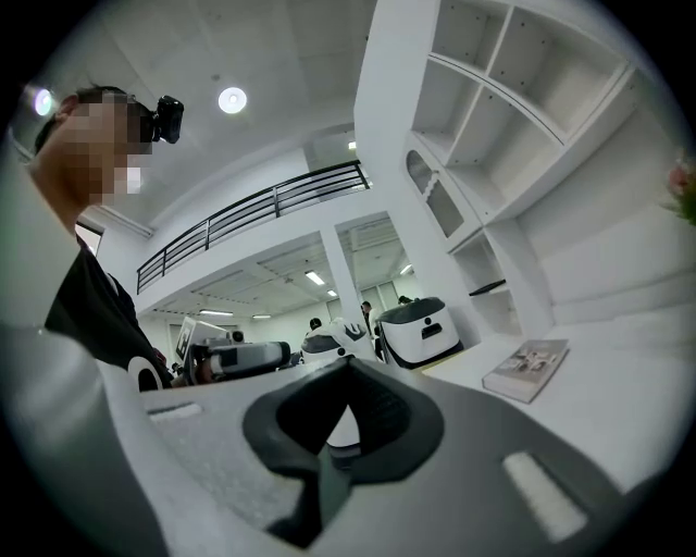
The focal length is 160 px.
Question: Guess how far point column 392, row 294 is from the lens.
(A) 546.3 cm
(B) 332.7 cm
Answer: A

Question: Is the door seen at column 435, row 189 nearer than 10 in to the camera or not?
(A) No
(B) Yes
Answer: A

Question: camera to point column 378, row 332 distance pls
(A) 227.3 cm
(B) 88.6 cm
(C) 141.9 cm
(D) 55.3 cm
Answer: C

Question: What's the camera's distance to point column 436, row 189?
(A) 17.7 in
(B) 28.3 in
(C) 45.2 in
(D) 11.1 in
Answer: B

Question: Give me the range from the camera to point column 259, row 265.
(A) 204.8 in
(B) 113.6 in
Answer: B

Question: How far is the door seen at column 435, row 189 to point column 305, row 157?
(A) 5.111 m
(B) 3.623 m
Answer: B

